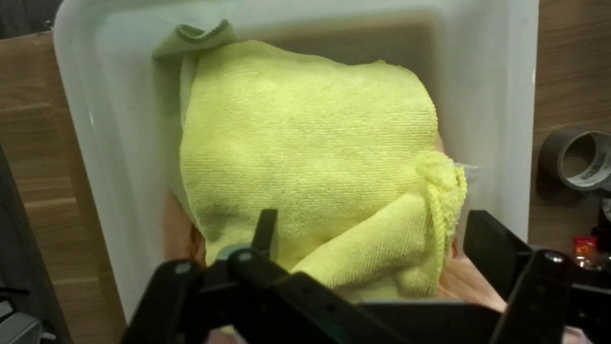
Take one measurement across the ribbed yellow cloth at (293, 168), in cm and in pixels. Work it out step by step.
Physical span ≈ 17.5 cm
Edge pixels: (179, 150), (465, 197)
Span in the image = √((465 - 179)² + (197 - 150)²) = 290 px
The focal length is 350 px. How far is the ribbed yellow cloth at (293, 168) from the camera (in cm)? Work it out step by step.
Depth = focal length · physical span / span in the image = 350 · 17.5 / 290 = 21.1 cm
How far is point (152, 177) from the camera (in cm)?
26.1
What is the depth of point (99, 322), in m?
0.70
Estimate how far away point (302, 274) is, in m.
0.10
